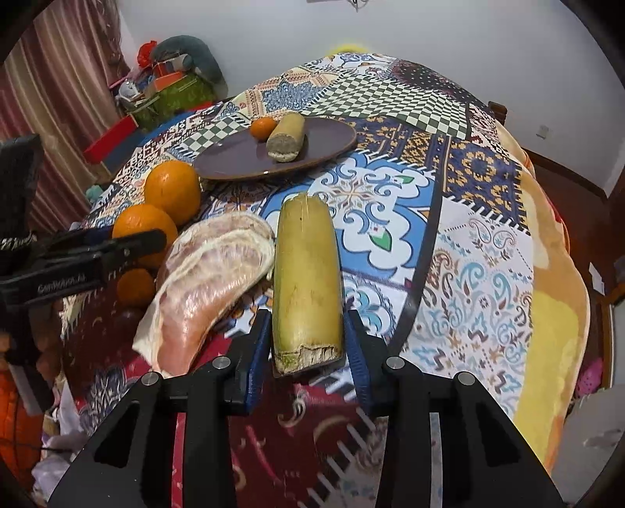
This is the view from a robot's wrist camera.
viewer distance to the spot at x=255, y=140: 30.2 cm
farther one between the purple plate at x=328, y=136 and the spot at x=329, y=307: The purple plate at x=328, y=136
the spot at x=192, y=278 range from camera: 14.3 cm
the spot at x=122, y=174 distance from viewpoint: 36.0 cm
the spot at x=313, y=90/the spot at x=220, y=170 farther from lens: The spot at x=313, y=90
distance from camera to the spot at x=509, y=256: 14.2 cm
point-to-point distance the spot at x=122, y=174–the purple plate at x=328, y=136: 41.0 cm
